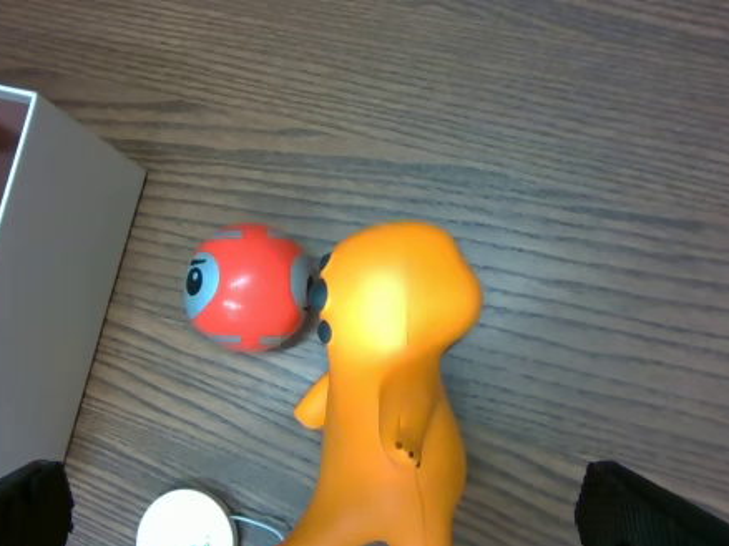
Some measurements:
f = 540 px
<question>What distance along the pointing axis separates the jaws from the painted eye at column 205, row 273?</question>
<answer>13.9 centimetres.</answer>
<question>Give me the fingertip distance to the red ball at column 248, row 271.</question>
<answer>14.1 centimetres.</answer>
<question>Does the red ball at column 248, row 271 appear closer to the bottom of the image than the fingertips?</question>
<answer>No.</answer>
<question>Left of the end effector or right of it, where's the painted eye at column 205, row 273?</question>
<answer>Left.</answer>
